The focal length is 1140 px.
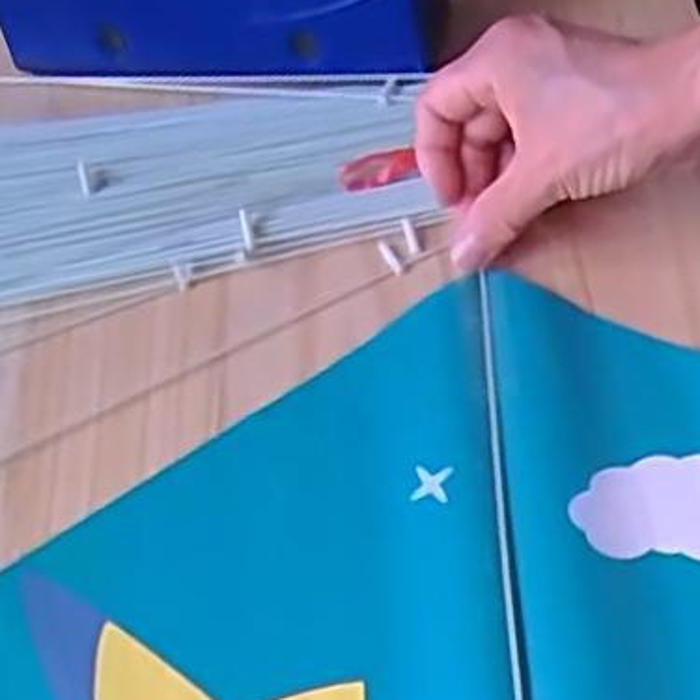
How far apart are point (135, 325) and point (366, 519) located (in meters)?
0.131

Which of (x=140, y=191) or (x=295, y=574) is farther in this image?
(x=140, y=191)

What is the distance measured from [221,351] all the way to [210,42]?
160mm

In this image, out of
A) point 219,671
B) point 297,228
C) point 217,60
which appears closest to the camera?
point 219,671

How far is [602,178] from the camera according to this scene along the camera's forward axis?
396 mm

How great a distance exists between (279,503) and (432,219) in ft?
0.451

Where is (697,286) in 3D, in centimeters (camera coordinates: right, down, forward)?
(13.5, -2.5, 43.6)

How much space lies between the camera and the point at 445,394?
16.46 inches

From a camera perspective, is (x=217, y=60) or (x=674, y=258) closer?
(x=674, y=258)

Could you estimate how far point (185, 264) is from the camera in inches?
18.58

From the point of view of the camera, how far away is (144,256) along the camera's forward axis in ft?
1.570

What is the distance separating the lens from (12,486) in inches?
16.83

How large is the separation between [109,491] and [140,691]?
0.074 metres

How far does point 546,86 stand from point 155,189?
18.5cm

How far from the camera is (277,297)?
1.506ft

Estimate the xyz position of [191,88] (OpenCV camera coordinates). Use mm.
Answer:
(-75, -124, 539)

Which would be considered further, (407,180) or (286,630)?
(407,180)

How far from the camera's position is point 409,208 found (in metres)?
0.472

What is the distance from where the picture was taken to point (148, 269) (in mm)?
475

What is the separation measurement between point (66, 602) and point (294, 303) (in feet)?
0.459

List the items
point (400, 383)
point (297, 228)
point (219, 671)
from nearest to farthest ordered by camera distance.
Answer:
point (219, 671)
point (400, 383)
point (297, 228)

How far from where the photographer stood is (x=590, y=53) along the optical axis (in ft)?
1.274

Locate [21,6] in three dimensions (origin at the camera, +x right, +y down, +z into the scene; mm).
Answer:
(-152, -159, 526)
